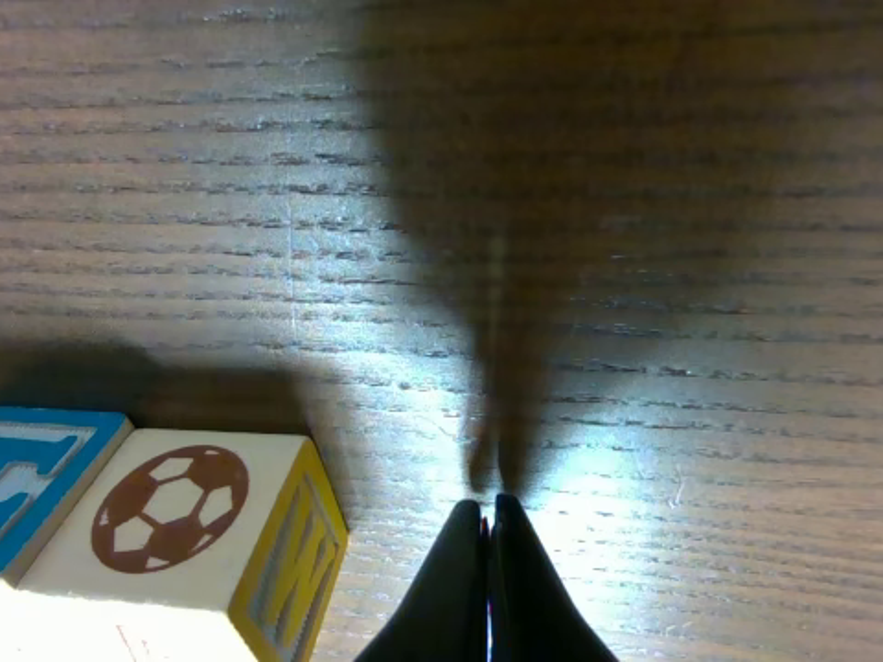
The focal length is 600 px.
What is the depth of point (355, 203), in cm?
6.8
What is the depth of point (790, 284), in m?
0.067
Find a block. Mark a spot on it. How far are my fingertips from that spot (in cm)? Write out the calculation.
Where the fingertips would meet: pixel (475, 547), depth ≈ 9.5 cm
Block: pixel (190, 559), depth ≈ 7.9 cm
Forward = object depth - fingertip depth = 7.9 - 9.5 = -1.6 cm
Right of the fingertips ≈ -3.8 cm
Down from the fingertips ≈ -0.4 cm
Total distance = √(forward² + right² + down²) = √((-1.6)² + (-3.8)² + (-0.4)²) = 4.1 cm
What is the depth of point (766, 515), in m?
0.091
